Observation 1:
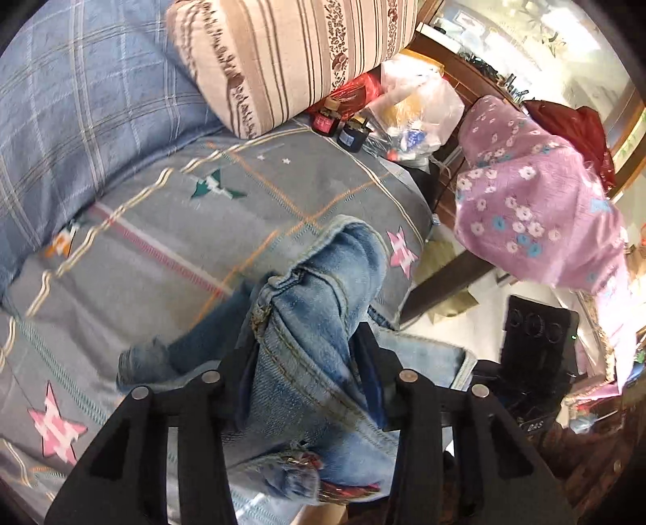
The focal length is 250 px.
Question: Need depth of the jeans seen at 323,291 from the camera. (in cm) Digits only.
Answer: 11.6

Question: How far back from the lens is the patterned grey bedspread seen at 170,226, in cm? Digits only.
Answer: 27.6

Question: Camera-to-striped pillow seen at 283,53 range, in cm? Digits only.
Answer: 27.4

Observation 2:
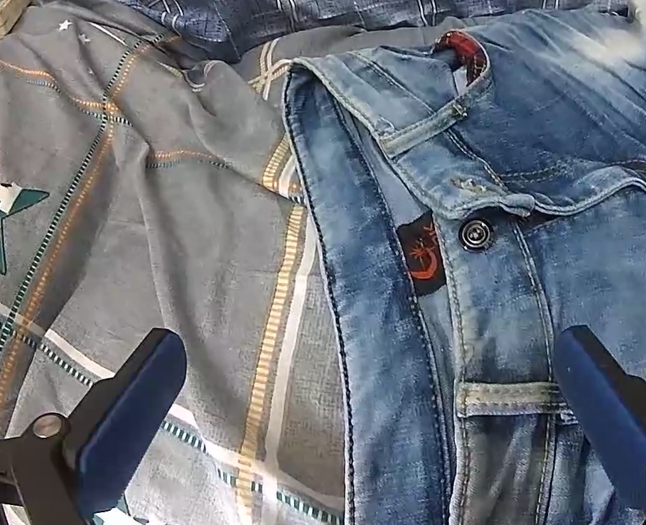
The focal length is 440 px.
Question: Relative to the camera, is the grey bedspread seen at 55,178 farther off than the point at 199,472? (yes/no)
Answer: yes

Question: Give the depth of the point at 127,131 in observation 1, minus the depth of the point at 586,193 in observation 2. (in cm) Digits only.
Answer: 8.1

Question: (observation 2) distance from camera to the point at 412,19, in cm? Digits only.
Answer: 39.9

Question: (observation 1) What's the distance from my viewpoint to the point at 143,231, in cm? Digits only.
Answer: 26.1

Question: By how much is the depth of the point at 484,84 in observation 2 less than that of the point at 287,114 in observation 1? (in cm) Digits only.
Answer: 17.0

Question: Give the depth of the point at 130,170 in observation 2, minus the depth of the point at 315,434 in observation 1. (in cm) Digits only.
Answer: 22.3

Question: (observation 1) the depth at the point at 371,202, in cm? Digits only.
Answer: 43.7

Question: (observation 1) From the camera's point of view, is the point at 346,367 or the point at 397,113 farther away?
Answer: point at 397,113

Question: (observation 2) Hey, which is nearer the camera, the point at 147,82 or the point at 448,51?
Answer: point at 448,51

